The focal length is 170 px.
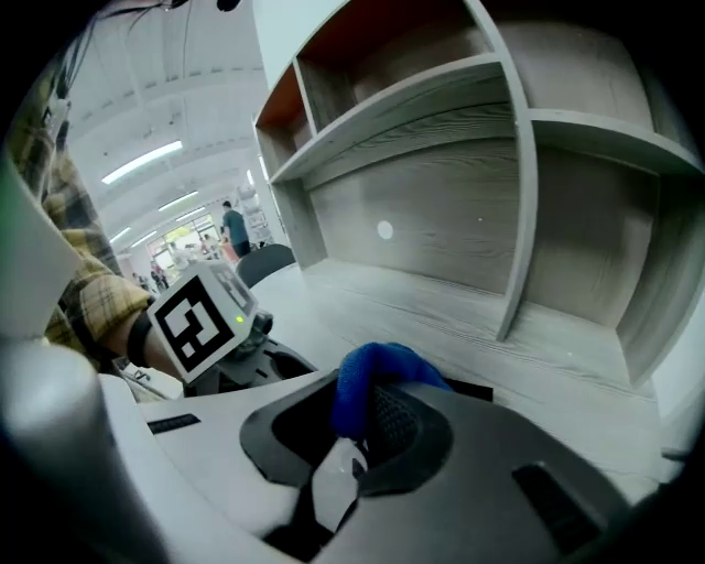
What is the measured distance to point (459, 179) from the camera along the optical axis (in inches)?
9.21

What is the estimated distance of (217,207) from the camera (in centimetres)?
320.1

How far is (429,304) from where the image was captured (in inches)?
11.85

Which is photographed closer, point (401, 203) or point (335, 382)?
point (335, 382)

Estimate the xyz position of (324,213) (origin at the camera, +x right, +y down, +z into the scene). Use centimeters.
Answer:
(-10.0, -25.7, 56.2)

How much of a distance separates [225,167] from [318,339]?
174.00 inches

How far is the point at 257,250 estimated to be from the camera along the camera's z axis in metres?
0.967

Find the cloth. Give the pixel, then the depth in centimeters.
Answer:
[375, 370], 9.2 centimeters

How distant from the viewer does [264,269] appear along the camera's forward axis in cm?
95.6

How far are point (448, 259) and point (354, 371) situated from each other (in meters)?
0.336

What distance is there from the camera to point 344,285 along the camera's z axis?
1.450 ft

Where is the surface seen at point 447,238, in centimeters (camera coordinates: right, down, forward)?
(19.7, -9.6, 31.0)

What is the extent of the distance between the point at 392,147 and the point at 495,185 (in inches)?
8.05

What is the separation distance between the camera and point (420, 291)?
344 mm

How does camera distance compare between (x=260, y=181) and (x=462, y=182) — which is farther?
(x=260, y=181)

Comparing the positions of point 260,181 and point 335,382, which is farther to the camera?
point 260,181

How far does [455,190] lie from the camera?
0.821 feet

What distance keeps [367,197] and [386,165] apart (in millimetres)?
100
